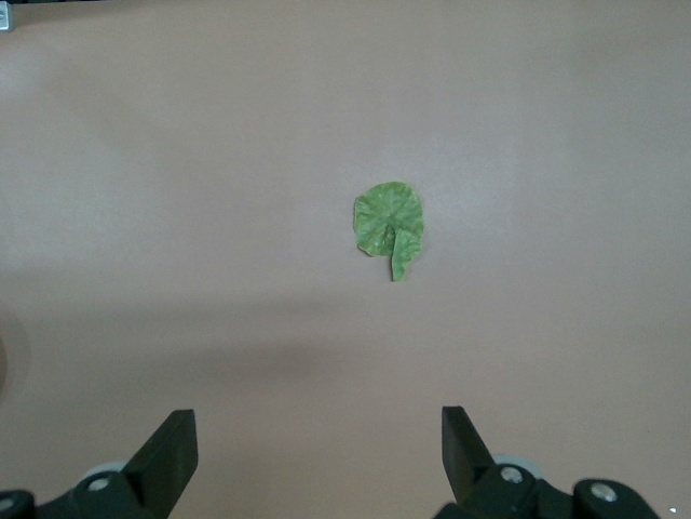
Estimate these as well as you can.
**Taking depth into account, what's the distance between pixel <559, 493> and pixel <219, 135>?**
approx 61.8 cm

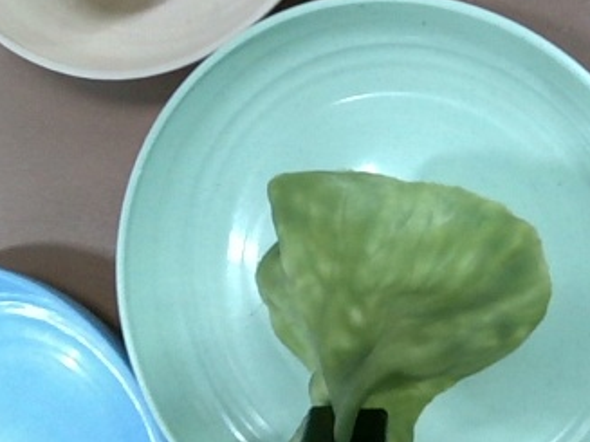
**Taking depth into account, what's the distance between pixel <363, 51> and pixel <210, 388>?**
approx 13.7 cm

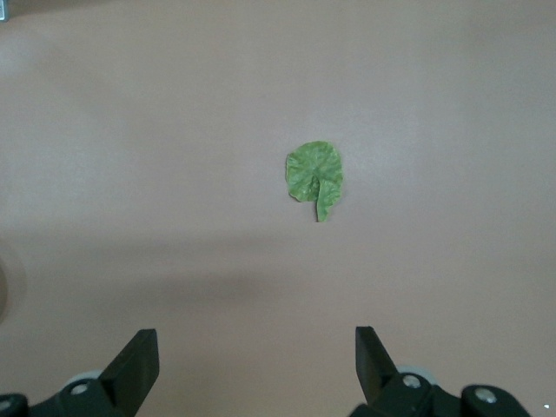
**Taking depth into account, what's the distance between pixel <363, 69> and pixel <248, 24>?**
approx 22.2 cm

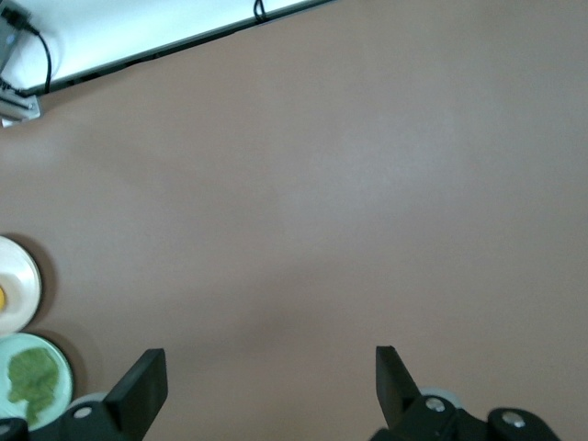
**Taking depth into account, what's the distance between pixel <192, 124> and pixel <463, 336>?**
approx 62.3 cm

